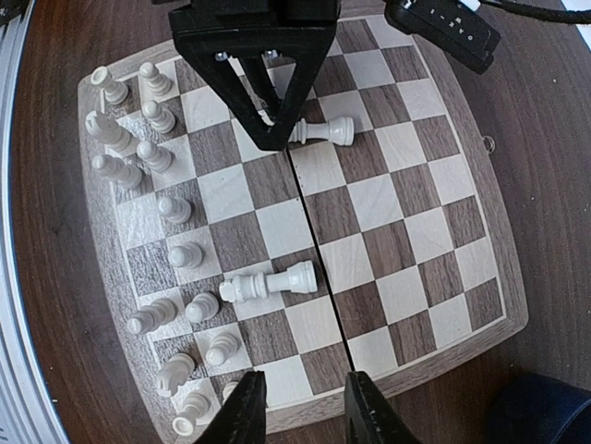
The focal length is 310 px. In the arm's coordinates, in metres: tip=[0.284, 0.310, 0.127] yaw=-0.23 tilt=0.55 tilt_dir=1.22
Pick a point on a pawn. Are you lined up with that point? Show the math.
Pawn: at (159, 116)
Spot straight below the gripper: (294, 331)
Offset right in the image ≈ -0.081 m
Offset up in the image ≈ 0.127 m
Image right, in the arm's axes = (cos(yaw), sin(yaw)) = (cos(-0.23), sin(-0.23)) = (0.974, -0.228)
Image up, in the arm's axes = (-sin(yaw), cos(yaw)) = (0.228, 0.974)
Move = offset right × image right + offset up × image up = -0.081 × (0.974, -0.228) + 0.127 × (0.228, 0.974) = (-0.050, 0.142) m
New position = tip + move = (0.284, 0.310) + (-0.050, 0.142) = (0.234, 0.452) m
Distance to move = √((-0.050)² + 0.142²) = 0.151 m
Lined up (within 0.02 m)? 0.151 ≥ 0.02, so no
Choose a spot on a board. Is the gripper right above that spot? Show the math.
Board: at (394, 213)
Spot straight below the gripper: (294, 331)
Offset right in the image ≈ 0.064 m
Offset up in the image ≈ 0.070 m
Image right, in the arm's axes = (cos(yaw), sin(yaw)) = (cos(-0.23), sin(-0.23)) = (0.974, -0.228)
Image up, in the arm's axes = (-sin(yaw), cos(yaw)) = (0.228, 0.974)
Move = offset right × image right + offset up × image up = 0.064 × (0.974, -0.228) + 0.070 × (0.228, 0.974) = (0.078, 0.054) m
New position = tip + move = (0.284, 0.310) + (0.078, 0.054) = (0.362, 0.364) m
Distance to move = √(0.078² + 0.054²) = 0.095 m
Lined up (within 0.02 m)? 0.095 ≥ 0.02, so no
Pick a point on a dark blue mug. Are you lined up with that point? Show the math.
Dark blue mug: at (538, 409)
Spot straight below the gripper: (294, 331)
Offset right in the image ≈ 0.178 m
Offset up in the image ≈ -0.080 m
Image right, in the arm's axes = (cos(yaw), sin(yaw)) = (cos(-0.23), sin(-0.23)) = (0.974, -0.228)
Image up, in the arm's axes = (-sin(yaw), cos(yaw)) = (0.228, 0.974)
Move = offset right × image right + offset up × image up = 0.178 × (0.974, -0.228) + (-0.080) × (0.228, 0.974) = (0.155, -0.119) m
New position = tip + move = (0.284, 0.310) + (0.155, -0.119) = (0.439, 0.191) m
Distance to move = √(0.155² + (-0.119)²) = 0.195 m
Lined up (within 0.02 m)? 0.195 ≥ 0.02, so no
